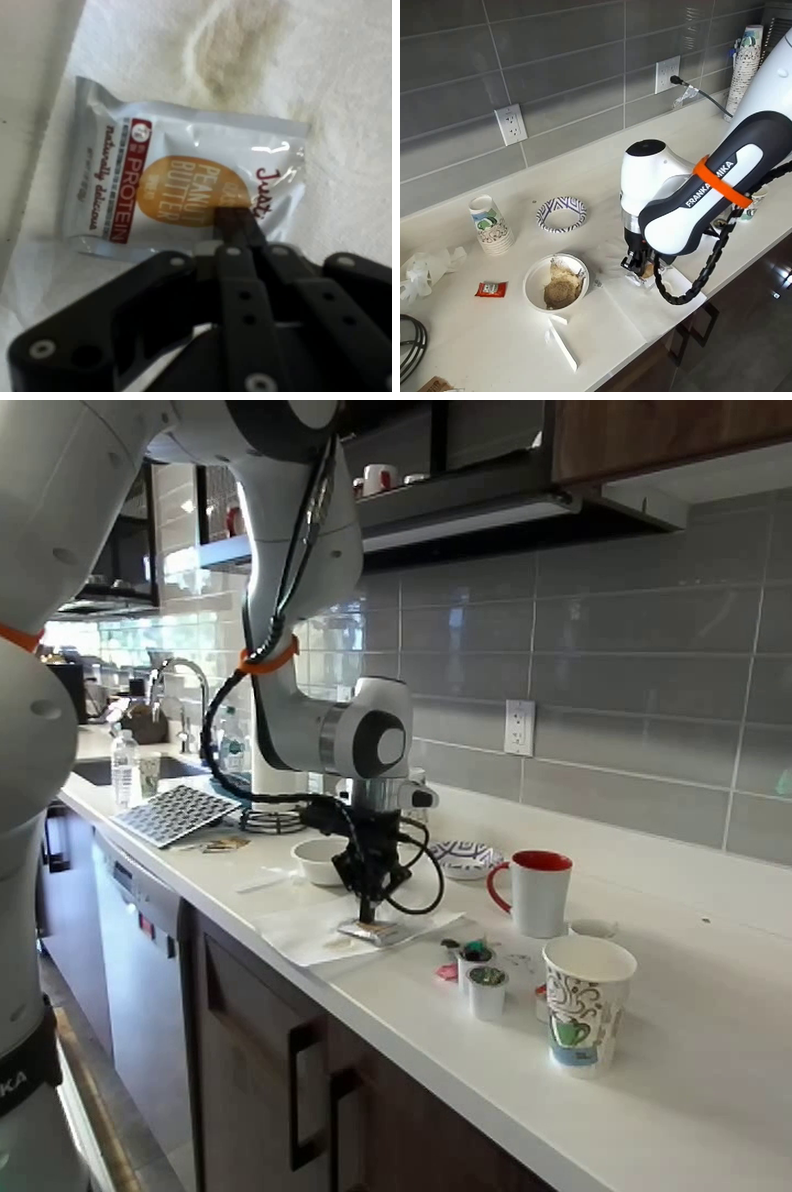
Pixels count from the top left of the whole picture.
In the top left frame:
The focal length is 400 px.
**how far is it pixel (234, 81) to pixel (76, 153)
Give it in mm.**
Just about 68 mm.

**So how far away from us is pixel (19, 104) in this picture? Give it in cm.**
15.0 cm or so.

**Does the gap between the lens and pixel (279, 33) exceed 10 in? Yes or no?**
no

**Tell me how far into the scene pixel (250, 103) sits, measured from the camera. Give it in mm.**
Roughly 163 mm from the viewpoint.

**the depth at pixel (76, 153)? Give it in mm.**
Maybe 156 mm.

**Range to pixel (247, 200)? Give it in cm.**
It's 16.9 cm away.

